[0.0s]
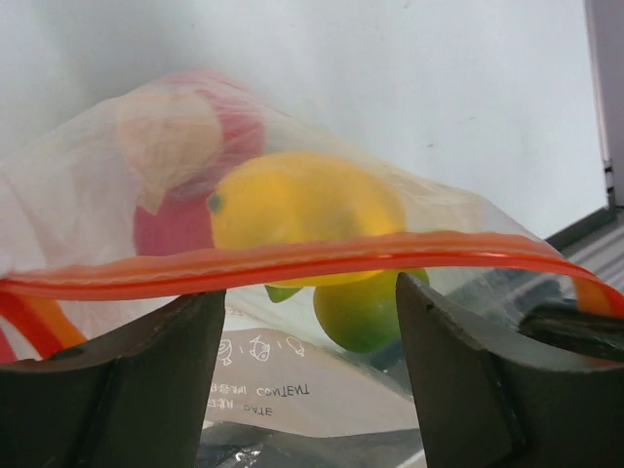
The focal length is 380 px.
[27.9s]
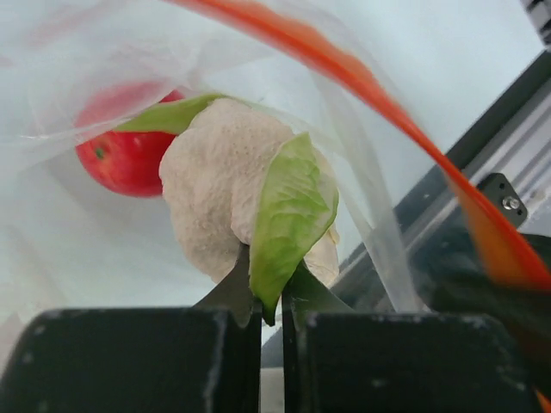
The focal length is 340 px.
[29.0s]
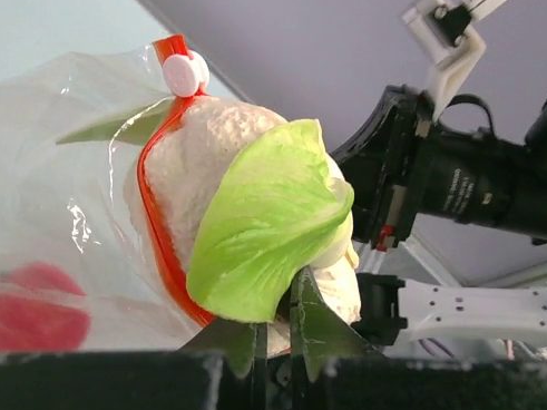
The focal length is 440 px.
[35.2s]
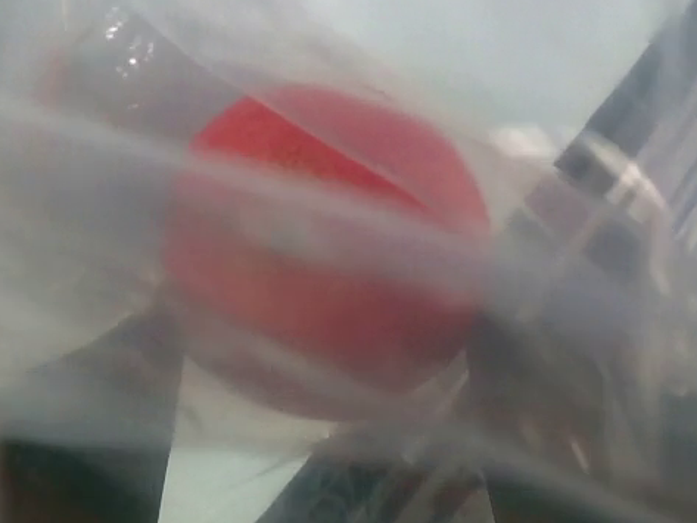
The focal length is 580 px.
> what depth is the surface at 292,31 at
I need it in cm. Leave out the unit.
17.6
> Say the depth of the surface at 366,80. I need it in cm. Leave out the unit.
19.7
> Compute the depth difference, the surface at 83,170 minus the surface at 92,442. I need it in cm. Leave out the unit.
6.2
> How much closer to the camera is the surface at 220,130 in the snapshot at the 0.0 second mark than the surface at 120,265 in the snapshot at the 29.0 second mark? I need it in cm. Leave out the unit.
18.9
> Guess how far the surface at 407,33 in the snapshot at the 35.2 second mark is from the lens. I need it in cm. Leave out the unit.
20.1
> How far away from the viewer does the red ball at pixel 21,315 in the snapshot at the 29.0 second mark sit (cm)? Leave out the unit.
41.7
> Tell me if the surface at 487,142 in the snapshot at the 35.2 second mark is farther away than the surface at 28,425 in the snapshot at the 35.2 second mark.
Yes.
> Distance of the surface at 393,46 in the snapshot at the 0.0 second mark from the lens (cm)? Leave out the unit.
36.0
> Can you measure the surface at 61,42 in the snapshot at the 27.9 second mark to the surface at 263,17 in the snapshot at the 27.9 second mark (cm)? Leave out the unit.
15.4
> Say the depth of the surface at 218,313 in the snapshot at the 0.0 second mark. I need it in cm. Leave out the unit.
14.0
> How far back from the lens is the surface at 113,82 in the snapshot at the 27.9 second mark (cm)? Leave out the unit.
25.5
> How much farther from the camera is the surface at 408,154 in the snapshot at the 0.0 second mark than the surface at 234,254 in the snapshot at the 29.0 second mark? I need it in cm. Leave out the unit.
28.0
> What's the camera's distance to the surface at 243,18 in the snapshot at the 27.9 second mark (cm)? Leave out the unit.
27.3
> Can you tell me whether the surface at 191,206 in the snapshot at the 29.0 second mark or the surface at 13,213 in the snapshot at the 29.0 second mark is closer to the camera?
surface at 191,206 in the snapshot at the 29.0 second mark
